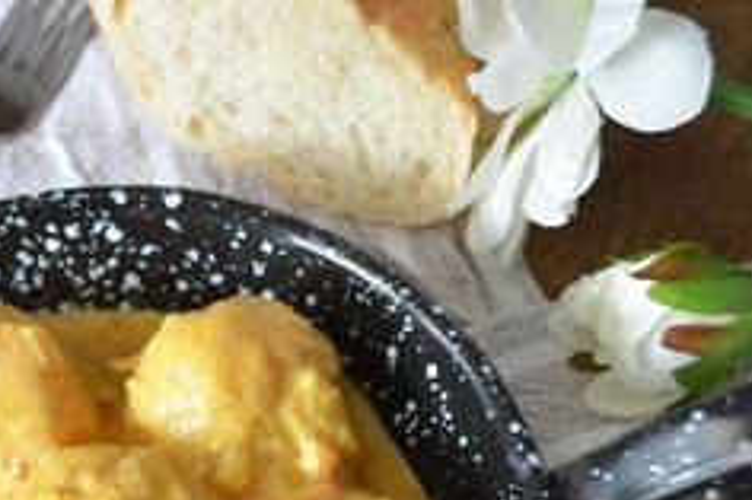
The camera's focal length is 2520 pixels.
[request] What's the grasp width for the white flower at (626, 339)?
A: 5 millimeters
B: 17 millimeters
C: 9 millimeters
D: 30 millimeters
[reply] D
